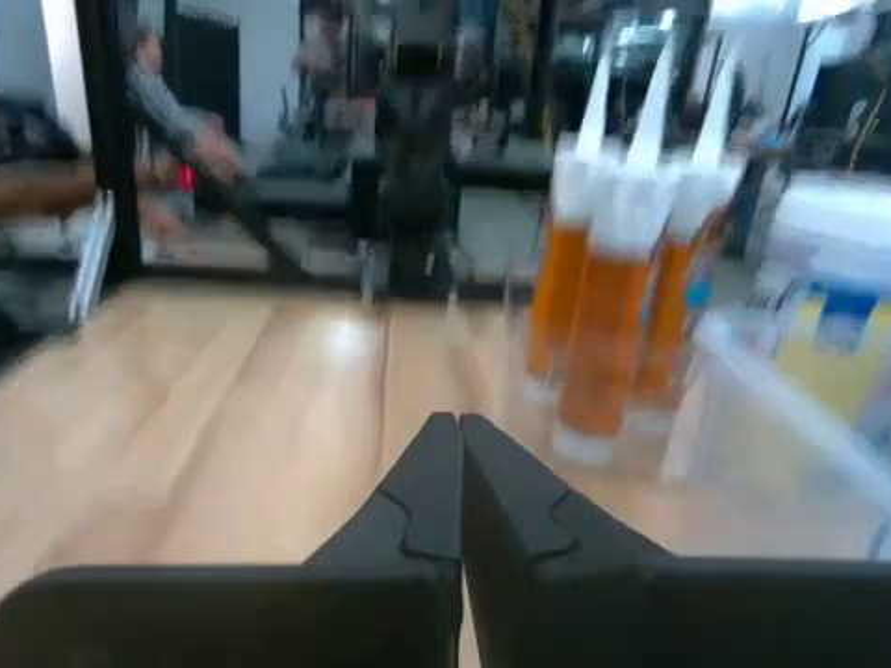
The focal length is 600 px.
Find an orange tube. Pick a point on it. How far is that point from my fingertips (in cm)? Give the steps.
Where the fingertips would meet: pixel (458, 440), depth: about 10.9 cm
Orange tube: pixel (604, 340), depth: about 41.1 cm
Ahead = object depth - fingertip depth = 41.1 - 10.9 = 30.2 cm
Right of the fingertips: about 12.9 cm
Down from the fingertips: about -1.6 cm
Straight-line distance = sqrt(ahead^2 + right^2 + down^2) = sqrt(30.2^2 + 12.9^2 + (-1.6)^2) = 32.9 cm
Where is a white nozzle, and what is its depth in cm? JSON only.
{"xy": [650, 128], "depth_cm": 38.2}
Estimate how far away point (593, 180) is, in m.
0.399
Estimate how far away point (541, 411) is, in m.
0.488
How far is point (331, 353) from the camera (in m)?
0.611
